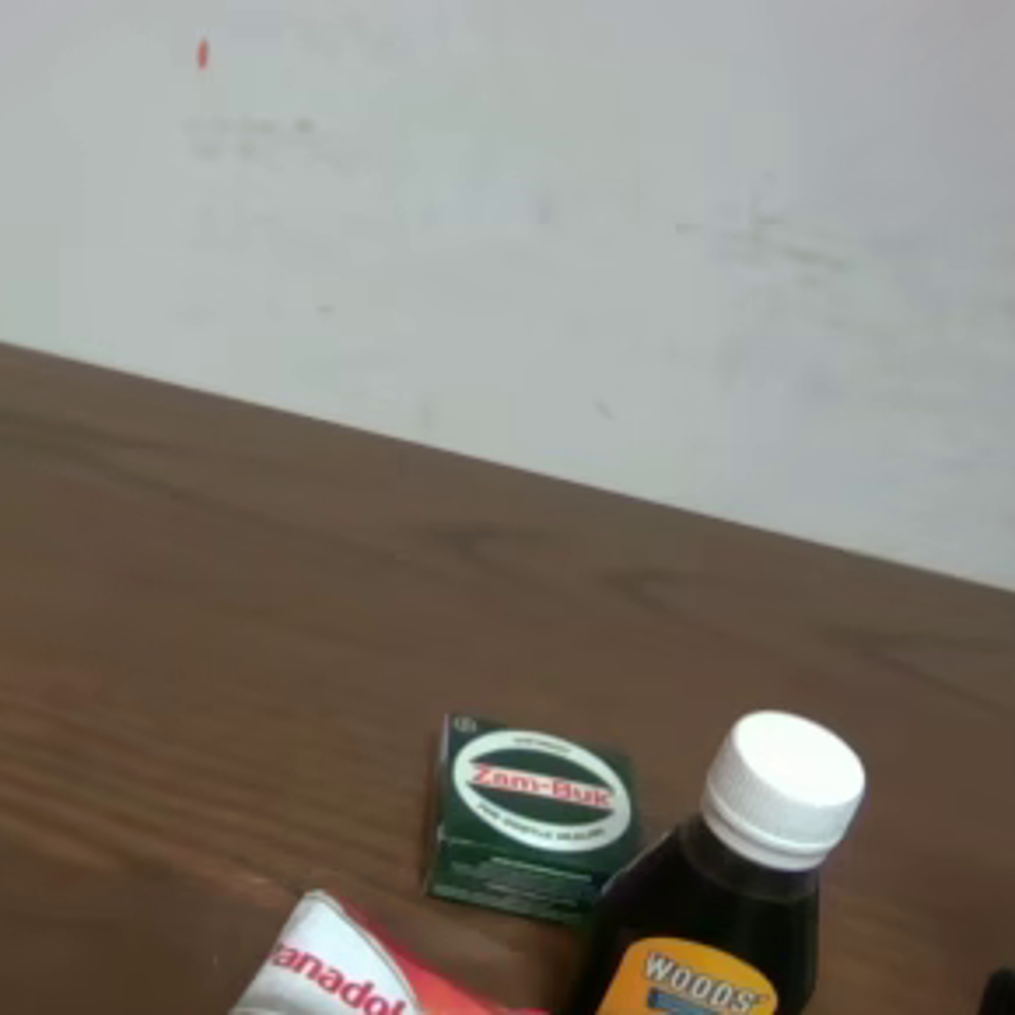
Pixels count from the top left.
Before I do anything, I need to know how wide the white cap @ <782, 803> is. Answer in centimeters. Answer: 2.8 cm wide.
